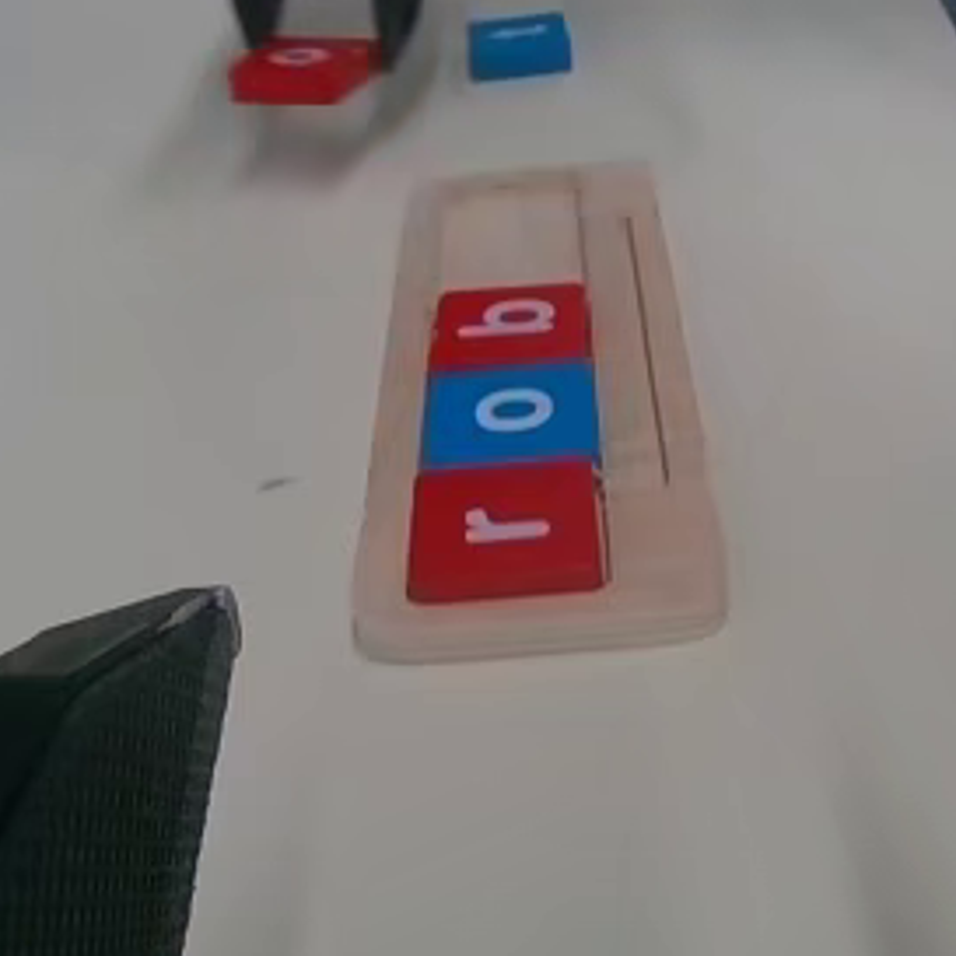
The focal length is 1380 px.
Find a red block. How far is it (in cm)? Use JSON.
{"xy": [516, 530], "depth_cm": 23.5}
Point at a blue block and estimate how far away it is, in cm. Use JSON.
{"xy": [488, 418], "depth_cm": 26.3}
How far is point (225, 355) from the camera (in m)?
0.305
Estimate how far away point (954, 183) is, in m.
0.345
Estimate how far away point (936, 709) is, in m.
0.207
